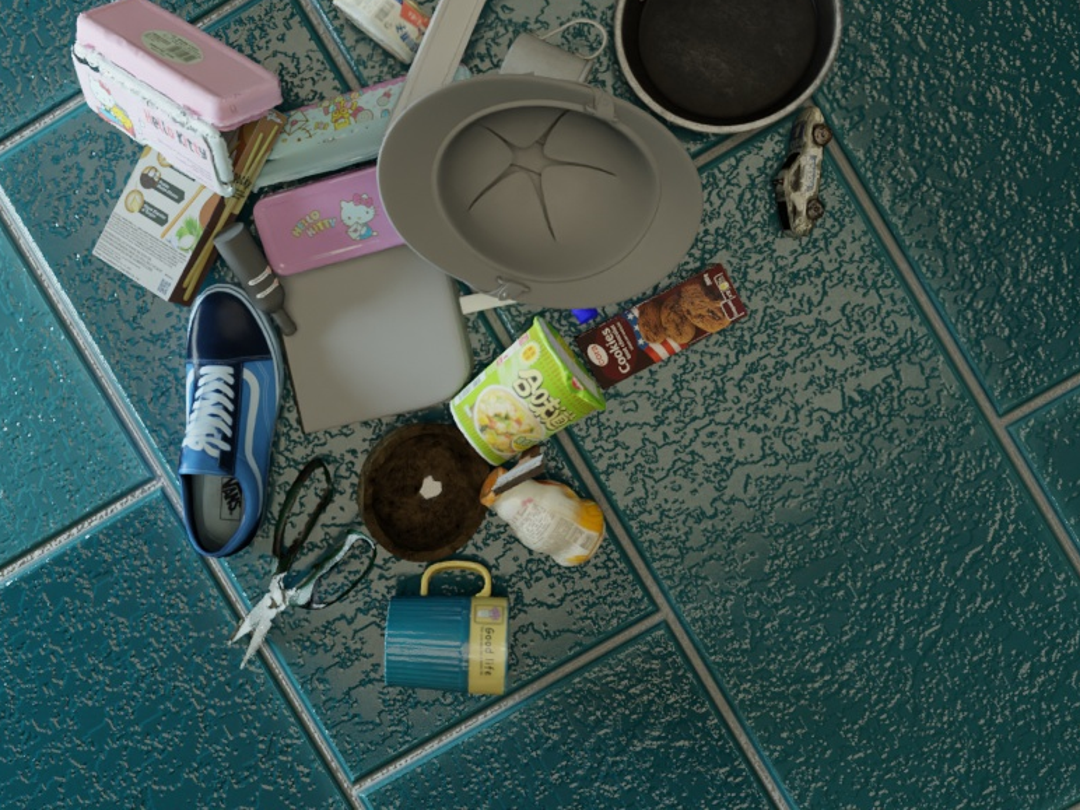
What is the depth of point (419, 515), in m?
1.09
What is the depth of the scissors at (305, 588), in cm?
114.4
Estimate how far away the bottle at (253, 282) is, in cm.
111.1
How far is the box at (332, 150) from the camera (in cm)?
110.7
